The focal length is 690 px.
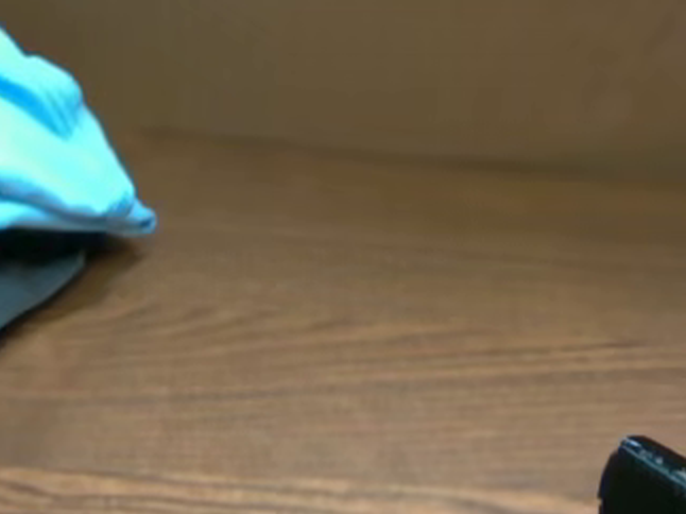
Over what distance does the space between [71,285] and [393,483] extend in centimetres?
21.1

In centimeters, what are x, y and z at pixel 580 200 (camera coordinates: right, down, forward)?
(20.7, -5.0, 62.2)

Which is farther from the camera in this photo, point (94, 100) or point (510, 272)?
point (94, 100)

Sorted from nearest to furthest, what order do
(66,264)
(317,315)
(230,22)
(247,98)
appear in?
(66,264)
(317,315)
(230,22)
(247,98)

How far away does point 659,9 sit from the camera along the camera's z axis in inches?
22.44

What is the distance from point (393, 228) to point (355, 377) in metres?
0.169

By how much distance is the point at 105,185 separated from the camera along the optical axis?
349 millimetres

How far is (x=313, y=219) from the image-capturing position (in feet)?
1.661

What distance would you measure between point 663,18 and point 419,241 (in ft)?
0.937

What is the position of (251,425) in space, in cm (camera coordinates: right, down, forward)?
(-4.4, 8.0, 32.9)

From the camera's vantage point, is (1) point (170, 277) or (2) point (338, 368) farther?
(1) point (170, 277)

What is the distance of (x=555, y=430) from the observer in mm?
369

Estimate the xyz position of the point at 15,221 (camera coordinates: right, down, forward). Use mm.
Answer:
(-140, -15, 284)

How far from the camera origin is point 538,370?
407 mm

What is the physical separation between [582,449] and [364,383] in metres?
0.113

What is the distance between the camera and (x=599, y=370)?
41.8 cm

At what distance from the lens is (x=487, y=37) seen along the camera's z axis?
1.867 feet

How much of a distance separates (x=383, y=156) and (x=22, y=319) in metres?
0.364

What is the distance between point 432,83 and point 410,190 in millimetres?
96

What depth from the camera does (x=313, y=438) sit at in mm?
331

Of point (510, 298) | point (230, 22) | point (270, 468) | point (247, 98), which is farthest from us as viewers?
point (247, 98)

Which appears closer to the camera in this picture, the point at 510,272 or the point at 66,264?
the point at 66,264

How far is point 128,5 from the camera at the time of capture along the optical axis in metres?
0.513
